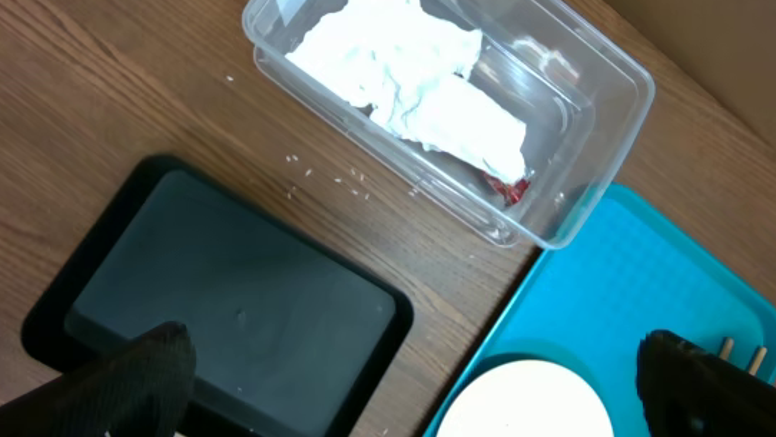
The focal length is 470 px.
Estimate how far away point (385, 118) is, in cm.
44.0
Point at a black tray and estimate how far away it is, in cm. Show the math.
Location: (185, 258)
Edges: (81, 243), (361, 410)
Apparent size = √((361 - 81)² + (410 - 243)²) = 326 px
Actual size ≈ 28.7 cm
Distance = focal length × actual size / apparent size = 470 × 28.7 / 326 = 41.4 cm
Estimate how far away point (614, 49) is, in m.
0.41
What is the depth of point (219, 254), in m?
0.42
